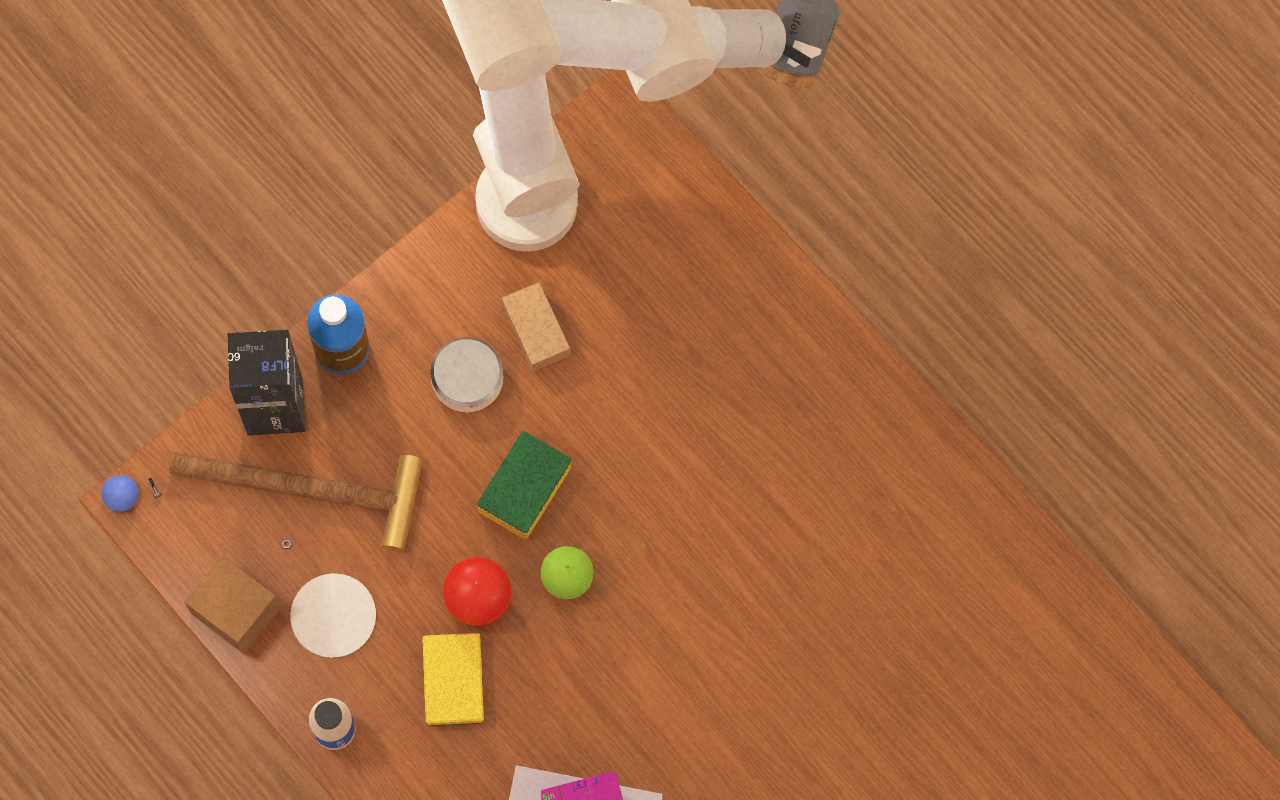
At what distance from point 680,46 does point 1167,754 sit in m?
0.998

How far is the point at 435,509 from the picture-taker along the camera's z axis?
10.795 ft

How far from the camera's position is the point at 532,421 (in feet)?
10.902

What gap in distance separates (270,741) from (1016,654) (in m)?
1.120

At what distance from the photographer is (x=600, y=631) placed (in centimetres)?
325.8

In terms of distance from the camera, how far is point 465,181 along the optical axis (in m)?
4.074

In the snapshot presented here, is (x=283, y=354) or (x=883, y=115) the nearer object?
(x=283, y=354)

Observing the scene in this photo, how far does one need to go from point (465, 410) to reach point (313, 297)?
773 mm

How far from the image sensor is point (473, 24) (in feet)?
9.212

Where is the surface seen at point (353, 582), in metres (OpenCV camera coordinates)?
(-0.332, 0.212, 3.260)

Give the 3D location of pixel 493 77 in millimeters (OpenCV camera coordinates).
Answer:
(-147, -324, 2829)

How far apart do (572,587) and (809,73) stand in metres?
0.646

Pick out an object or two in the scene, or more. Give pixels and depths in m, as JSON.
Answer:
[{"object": "sponge", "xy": [524, 485], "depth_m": 3.262}, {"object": "bottle", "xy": [338, 334], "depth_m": 3.213}]

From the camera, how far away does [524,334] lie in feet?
10.888

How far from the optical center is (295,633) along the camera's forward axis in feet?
10.634

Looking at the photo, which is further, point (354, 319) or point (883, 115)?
point (883, 115)

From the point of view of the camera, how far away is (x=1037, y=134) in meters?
4.124
